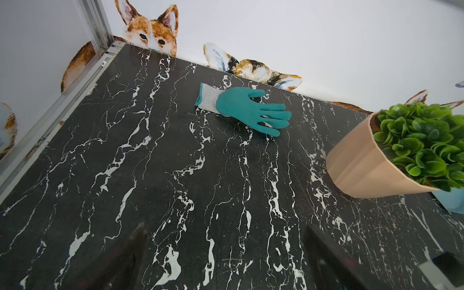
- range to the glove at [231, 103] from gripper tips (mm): 299
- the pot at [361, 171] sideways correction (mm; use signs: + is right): 233
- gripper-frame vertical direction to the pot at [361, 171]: down
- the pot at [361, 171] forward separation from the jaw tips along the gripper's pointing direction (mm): 165
